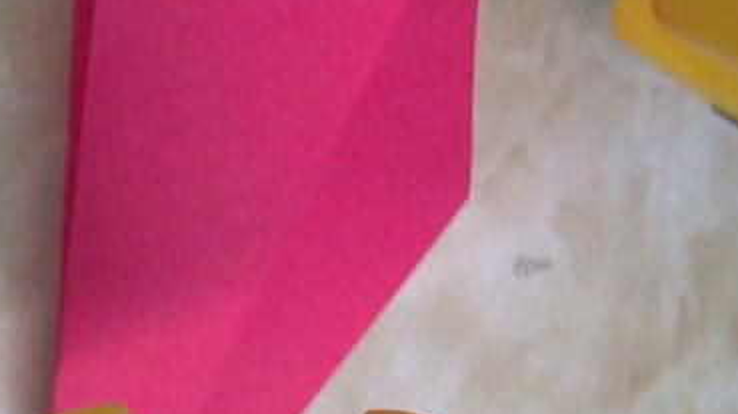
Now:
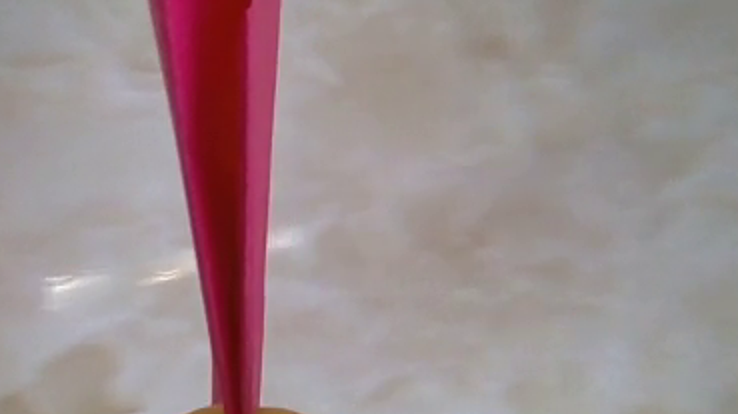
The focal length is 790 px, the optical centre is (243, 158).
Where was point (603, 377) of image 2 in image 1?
[671, 190]
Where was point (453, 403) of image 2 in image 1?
[483, 236]
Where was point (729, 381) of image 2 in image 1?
out of view
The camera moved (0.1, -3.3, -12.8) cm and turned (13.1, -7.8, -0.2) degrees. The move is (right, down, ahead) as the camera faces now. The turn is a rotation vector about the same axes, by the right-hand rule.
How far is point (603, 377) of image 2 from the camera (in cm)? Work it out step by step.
Match in image 1: (671, 190)
Lens distortion: small
Without the rotation = (671, 190) rotated by (-13.1, 7.8, 0.2) degrees = (843, 390)
Parallax in x = 843 - 603 = 240 px
Pixels from centre = 843 - 243 = 600 px
Depth = (focal length * move right - pixels from centre * move ahead) / parallax = (790 * 0.1 - 600 * (-12.8)) / 240 = (79 - (-7680)) / 240 = 7759 / 240 = 32.3 cm
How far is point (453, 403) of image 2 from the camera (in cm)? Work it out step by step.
Match in image 1: (483, 236)
Lens distortion: small
Without the rotation = (483, 236) rotated by (-13.1, 7.8, 0.2) degrees = (623, 437)
Parallax in x = 623 - 453 = 170 px
Pixels from centre = 623 - 243 = 380 px
Depth = (focal length * move right - pixels from centre * move ahead) / parallax = (790 * 0.1 - 380 * (-12.8)) / 170 = (79 - (-4864)) / 170 = 4943 / 170 = 29.1 cm
